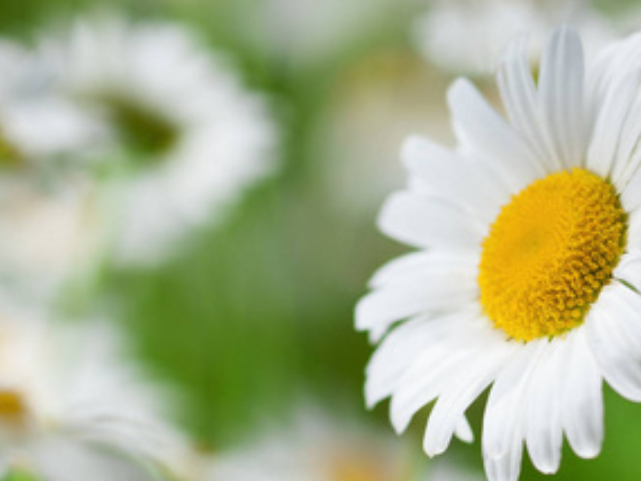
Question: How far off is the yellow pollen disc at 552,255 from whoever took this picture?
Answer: around 0.167m

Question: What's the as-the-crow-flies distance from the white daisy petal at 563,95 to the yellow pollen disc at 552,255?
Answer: around 0.016m

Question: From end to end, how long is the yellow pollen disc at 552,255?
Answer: around 0.017m

